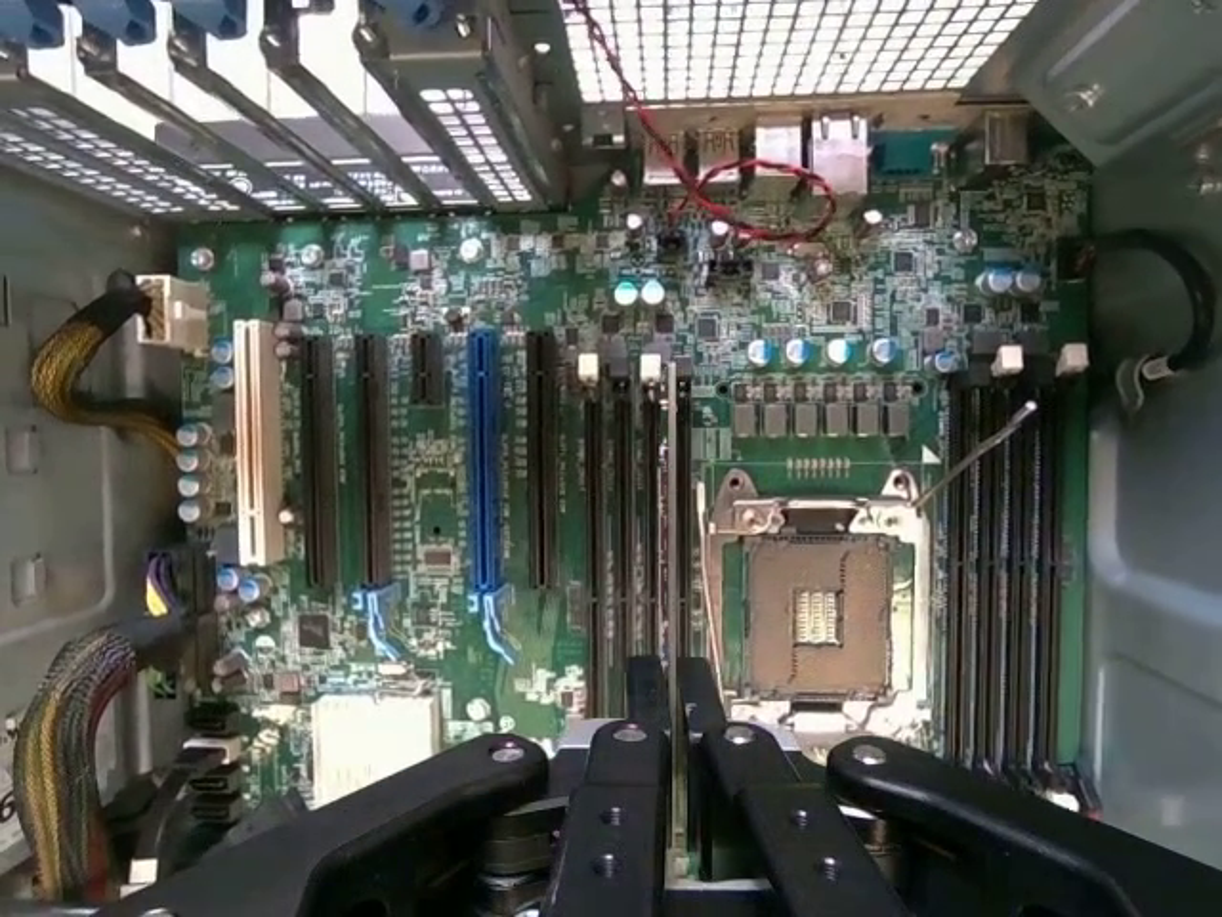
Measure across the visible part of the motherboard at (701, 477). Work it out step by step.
Physical size ≈ 32.0 cm
Edges: (181, 501), (1085, 460)
Size in pixels = √((1085 - 181)² + (501 - 460)²) = 905 px
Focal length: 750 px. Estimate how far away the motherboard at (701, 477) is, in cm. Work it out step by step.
Distance = focal length × physical size / size in pixels = 750 × 32.0 / 905 = 26.5 cm
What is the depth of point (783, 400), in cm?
26.3
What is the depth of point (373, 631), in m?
0.257
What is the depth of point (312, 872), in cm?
7.6
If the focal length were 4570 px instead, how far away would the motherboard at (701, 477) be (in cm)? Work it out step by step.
Distance = focal length × physical size / size in pixels = 4570 × 32.0 / 905 = 161.6 cm
